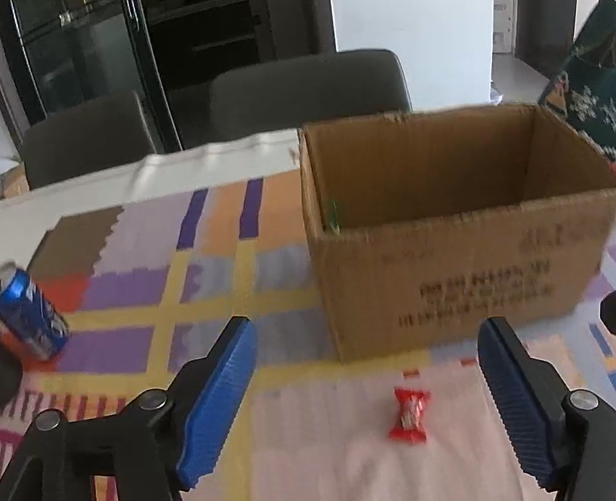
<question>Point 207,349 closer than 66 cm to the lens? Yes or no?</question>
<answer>yes</answer>
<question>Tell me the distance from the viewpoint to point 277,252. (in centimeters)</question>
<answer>45.5 cm, roughly.</answer>
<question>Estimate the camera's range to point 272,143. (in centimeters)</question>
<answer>Around 66.1 cm.</answer>
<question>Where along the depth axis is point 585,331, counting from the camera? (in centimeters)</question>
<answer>29.4 cm.</answer>
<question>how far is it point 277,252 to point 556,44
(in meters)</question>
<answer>3.475 m</answer>
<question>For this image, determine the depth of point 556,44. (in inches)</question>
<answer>It's about 100.2 in away.</answer>
